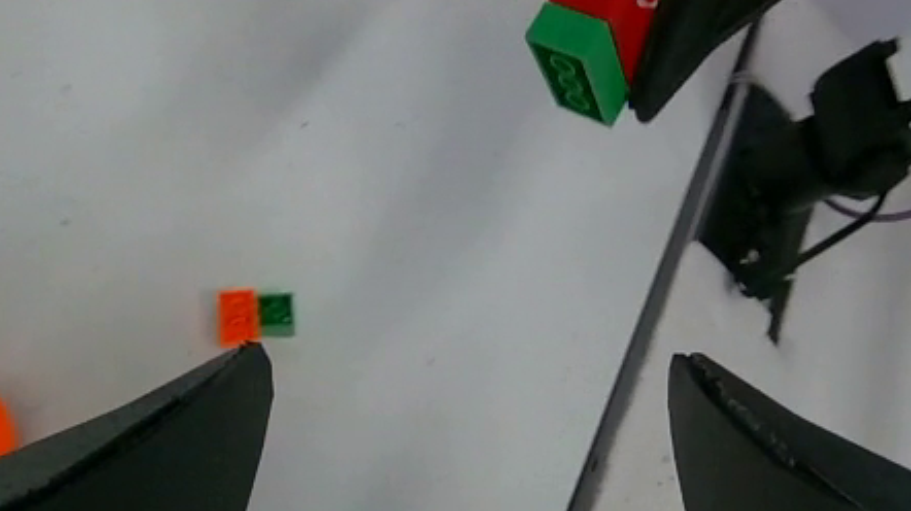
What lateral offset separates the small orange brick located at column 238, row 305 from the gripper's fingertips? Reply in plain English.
The sideways correction needed to align the end effector with the small orange brick located at column 238, row 305 is 108 millimetres left.

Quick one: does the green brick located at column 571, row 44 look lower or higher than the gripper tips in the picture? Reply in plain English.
The green brick located at column 571, row 44 is higher in the picture.

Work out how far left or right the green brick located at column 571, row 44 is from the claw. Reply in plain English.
The off-center distance of the green brick located at column 571, row 44 from the gripper centerline is 21 millimetres right.

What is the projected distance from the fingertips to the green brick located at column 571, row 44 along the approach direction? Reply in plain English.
The approach-axis offset between the TCP and the green brick located at column 571, row 44 is 70 millimetres.

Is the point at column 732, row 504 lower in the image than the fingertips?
Yep.

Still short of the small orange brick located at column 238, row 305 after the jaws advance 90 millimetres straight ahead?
Yep.

